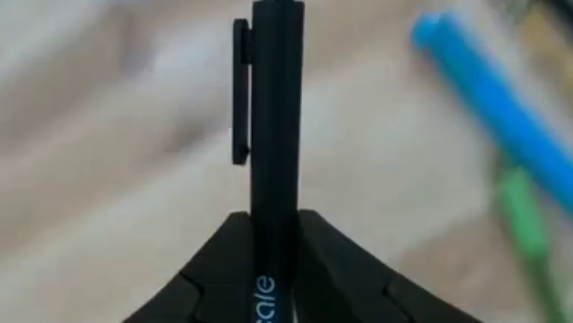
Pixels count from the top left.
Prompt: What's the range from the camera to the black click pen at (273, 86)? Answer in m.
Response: 0.096 m.

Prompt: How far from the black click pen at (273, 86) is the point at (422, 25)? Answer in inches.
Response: 6.0 in

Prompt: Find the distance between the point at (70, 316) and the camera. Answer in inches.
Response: 8.8 in or so.

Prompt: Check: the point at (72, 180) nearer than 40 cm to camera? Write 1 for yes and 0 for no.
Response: 1

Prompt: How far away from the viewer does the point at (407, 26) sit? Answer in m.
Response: The camera is 0.231 m from the point at (407, 26).

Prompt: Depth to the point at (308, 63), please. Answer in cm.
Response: Close to 23.0 cm.

